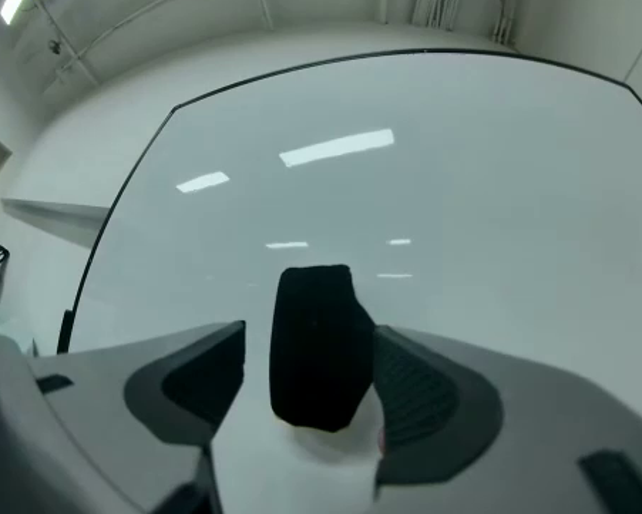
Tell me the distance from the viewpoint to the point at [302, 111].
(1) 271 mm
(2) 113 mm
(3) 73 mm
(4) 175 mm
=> (1) 271 mm
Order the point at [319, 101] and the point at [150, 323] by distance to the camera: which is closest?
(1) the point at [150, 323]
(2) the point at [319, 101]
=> (1) the point at [150, 323]
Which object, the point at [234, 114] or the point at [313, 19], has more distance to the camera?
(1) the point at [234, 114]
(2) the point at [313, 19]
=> (2) the point at [313, 19]
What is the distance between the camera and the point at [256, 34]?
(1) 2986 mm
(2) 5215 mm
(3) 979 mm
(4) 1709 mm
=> (3) 979 mm
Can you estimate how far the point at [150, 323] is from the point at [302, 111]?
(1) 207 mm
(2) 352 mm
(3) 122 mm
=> (2) 352 mm
